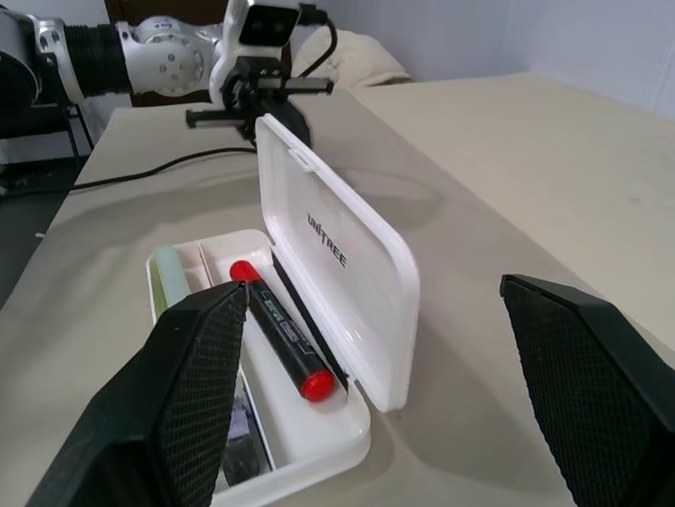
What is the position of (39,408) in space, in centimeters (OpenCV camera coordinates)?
(-15.2, 7.9, 23.0)

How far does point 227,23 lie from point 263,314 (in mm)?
222

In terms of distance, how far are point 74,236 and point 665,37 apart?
30.61 inches

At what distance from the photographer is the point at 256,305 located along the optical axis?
0.881 feet

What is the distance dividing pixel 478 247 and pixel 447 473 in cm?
18.9

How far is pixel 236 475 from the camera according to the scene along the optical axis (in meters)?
0.192

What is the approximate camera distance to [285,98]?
363 millimetres

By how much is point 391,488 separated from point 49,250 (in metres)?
0.320

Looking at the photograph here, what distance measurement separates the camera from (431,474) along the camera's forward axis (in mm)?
189

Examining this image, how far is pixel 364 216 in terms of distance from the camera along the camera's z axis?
6.66 inches

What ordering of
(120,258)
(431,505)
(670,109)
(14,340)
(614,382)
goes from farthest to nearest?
(670,109)
(120,258)
(14,340)
(431,505)
(614,382)

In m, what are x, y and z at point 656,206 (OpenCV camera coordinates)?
(0.278, -0.041, 0.388)

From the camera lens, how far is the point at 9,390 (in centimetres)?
24.0

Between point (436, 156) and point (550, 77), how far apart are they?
0.466 metres

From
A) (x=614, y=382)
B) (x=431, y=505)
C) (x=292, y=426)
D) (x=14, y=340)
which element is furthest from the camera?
(x=14, y=340)

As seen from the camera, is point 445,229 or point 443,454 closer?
point 443,454

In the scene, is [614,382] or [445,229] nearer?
[614,382]

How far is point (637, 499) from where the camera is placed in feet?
0.196

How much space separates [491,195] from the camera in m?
0.416

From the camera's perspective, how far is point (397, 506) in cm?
17.9

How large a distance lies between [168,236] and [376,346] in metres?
0.234

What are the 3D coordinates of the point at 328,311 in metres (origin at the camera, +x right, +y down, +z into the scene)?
(-0.005, 0.033, 0.256)

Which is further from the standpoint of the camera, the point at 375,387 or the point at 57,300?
the point at 57,300
